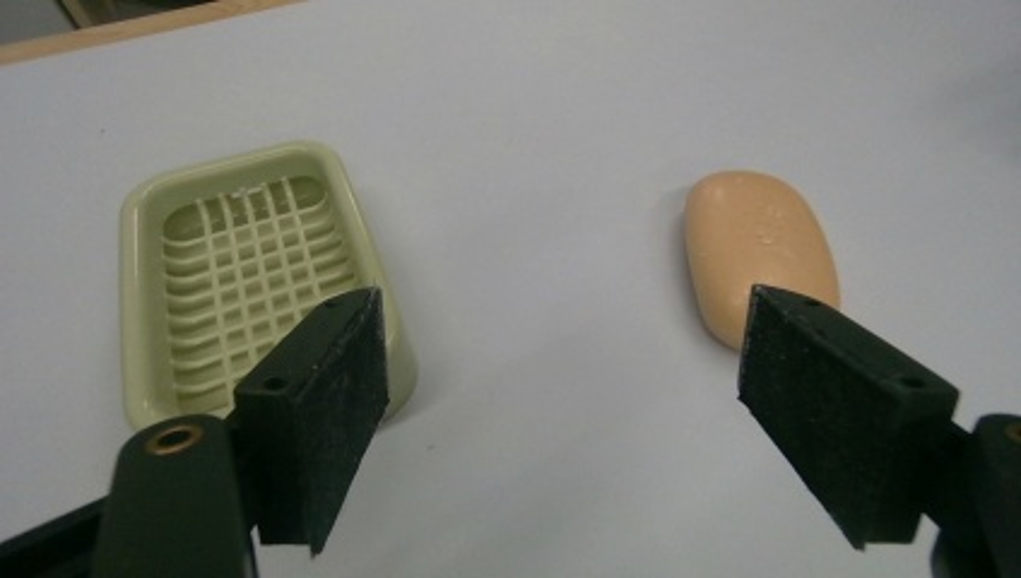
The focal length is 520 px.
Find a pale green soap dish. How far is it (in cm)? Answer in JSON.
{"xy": [246, 242], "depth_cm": 21.6}
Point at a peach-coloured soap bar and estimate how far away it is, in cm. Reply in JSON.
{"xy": [752, 232], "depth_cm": 20.9}
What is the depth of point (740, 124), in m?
0.288
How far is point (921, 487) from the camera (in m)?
0.067
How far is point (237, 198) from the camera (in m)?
0.225
